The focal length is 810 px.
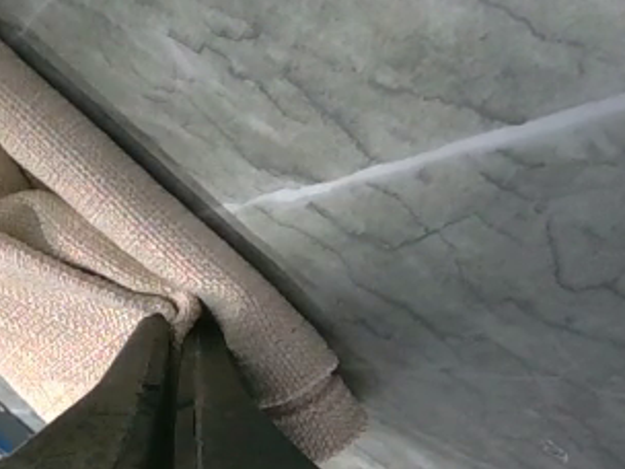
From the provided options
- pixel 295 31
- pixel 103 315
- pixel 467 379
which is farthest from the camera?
pixel 103 315

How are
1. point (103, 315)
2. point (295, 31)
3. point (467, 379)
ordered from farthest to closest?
1. point (103, 315)
2. point (467, 379)
3. point (295, 31)

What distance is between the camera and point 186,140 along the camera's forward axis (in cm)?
11.5

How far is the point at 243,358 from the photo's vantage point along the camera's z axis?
129 millimetres

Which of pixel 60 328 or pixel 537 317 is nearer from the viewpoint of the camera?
pixel 537 317

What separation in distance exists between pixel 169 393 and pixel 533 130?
0.06 m

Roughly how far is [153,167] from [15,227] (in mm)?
31

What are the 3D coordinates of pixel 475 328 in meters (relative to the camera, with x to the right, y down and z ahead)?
(0.021, 0.012, 0.108)

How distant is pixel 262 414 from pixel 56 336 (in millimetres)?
65

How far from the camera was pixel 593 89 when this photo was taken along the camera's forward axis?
7.4cm

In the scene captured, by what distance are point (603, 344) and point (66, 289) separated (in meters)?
0.09

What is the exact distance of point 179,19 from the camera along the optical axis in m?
0.10

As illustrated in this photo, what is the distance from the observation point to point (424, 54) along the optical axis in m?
0.08

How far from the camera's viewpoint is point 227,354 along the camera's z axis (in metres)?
0.12

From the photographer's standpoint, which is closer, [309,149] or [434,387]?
[309,149]

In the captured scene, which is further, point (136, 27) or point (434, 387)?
point (434, 387)

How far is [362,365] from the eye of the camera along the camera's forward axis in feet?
0.43

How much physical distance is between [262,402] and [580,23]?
82mm

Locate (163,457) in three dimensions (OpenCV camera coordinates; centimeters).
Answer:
(-1.6, 2.3, 8.3)

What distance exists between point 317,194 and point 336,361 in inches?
1.39

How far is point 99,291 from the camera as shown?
13.5cm

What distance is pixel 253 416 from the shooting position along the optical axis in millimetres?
96

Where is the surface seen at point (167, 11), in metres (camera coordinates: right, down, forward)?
(-0.018, -0.027, 0.098)
